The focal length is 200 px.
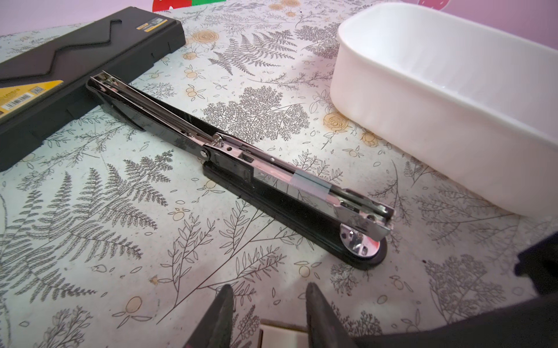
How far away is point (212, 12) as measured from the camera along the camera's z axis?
34.9 centimetres

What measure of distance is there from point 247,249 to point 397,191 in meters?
0.139

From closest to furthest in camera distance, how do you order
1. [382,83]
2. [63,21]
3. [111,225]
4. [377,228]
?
[377,228] → [111,225] → [382,83] → [63,21]

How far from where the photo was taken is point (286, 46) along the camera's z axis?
0.984 ft

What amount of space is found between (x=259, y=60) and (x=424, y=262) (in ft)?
0.926

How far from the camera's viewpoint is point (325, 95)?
240 millimetres

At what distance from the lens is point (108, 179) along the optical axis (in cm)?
16.1

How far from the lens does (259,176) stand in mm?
144

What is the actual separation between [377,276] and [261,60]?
275 mm

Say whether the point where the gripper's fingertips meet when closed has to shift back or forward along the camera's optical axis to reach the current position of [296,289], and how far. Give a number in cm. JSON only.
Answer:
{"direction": "forward", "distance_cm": 3.4}

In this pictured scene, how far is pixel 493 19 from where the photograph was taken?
39.9 cm

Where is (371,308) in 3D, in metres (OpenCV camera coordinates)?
(0.064, 0.076, 0.125)

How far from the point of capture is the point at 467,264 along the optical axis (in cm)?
14.4

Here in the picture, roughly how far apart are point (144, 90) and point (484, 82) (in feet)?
1.297

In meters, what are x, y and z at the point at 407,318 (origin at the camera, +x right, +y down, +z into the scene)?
(0.087, 0.081, 0.124)

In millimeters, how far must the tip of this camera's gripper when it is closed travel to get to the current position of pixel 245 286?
39

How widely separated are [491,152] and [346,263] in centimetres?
13.9

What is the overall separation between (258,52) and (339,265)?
11.14 inches

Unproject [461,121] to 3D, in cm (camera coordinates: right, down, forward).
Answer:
(14.6, -4.4, 15.0)

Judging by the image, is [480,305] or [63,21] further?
[63,21]

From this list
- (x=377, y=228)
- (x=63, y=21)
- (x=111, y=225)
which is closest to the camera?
(x=377, y=228)

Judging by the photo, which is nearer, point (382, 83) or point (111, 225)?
point (111, 225)

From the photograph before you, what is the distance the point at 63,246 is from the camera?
133mm

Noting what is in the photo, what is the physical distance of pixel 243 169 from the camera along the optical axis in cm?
14.1

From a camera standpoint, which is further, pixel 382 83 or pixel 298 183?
pixel 382 83

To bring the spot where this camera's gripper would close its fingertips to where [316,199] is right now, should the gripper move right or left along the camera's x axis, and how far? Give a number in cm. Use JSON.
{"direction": "right", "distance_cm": 3.0}

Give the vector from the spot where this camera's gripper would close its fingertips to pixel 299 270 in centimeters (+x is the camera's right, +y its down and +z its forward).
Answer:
(2.0, 0.6, 4.0)
